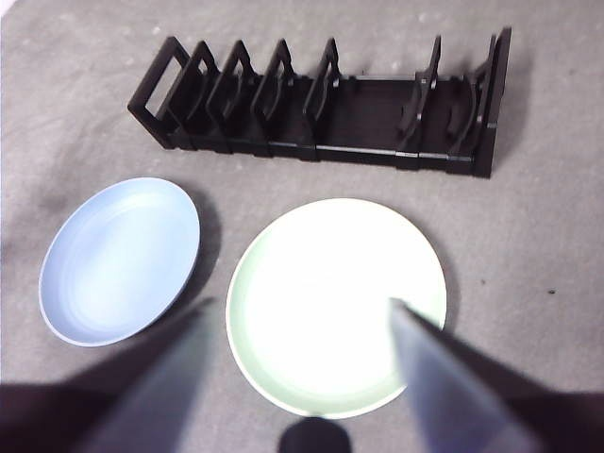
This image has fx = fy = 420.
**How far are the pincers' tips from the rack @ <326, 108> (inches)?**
16.0 inches

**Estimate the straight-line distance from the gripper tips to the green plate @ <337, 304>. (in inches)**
11.1 inches

